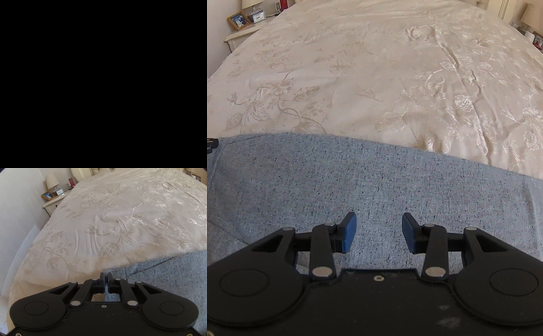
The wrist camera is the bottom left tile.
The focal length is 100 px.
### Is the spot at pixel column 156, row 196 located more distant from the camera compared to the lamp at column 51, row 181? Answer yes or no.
No.

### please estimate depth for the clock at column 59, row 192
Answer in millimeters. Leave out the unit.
1103

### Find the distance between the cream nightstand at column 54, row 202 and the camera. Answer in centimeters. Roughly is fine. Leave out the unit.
110

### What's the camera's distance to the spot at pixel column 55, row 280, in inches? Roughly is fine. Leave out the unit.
8

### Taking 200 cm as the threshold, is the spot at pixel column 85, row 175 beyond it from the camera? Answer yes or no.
No.

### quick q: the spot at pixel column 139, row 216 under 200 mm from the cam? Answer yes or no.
No.

